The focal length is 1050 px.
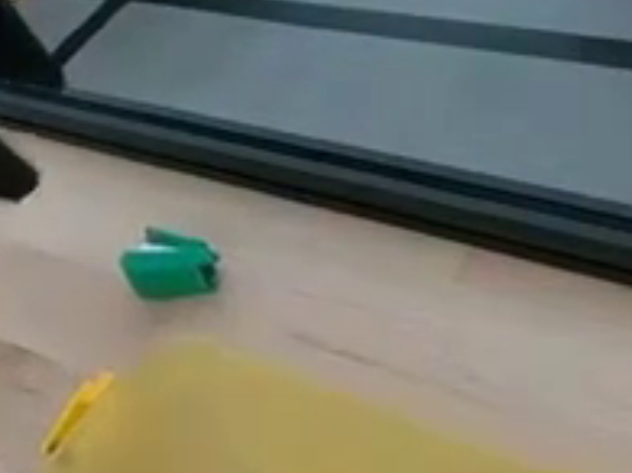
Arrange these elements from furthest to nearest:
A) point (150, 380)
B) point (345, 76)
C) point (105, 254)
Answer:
point (345, 76) > point (105, 254) > point (150, 380)

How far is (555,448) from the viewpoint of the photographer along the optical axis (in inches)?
13.16

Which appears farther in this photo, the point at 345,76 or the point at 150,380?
the point at 345,76

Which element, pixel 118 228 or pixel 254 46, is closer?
pixel 118 228

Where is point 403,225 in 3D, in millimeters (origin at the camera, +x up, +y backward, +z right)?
(3, -423, 33)

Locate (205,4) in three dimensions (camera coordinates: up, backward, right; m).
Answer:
(0.484, -2.288, -0.241)

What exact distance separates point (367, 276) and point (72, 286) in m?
0.132

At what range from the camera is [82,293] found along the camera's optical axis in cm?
44.5

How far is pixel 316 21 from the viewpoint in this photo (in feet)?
6.977

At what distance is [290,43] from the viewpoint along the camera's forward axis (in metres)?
2.096

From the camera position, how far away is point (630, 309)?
36.7cm

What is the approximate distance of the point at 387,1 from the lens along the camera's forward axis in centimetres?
210.6

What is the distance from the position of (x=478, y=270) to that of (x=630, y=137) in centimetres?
134.1

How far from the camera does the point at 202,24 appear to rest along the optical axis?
2.238 metres

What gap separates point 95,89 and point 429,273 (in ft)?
6.122

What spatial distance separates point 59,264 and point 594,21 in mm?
1585

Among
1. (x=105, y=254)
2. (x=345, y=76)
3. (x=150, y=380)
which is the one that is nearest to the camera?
(x=150, y=380)

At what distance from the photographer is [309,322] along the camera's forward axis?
399 mm

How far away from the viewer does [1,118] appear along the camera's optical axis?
0.549 meters

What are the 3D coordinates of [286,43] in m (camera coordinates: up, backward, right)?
(0.367, -2.099, -0.064)

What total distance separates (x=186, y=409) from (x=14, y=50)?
16.1cm

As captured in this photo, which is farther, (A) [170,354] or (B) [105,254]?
(B) [105,254]

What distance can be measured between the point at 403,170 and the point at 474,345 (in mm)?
83
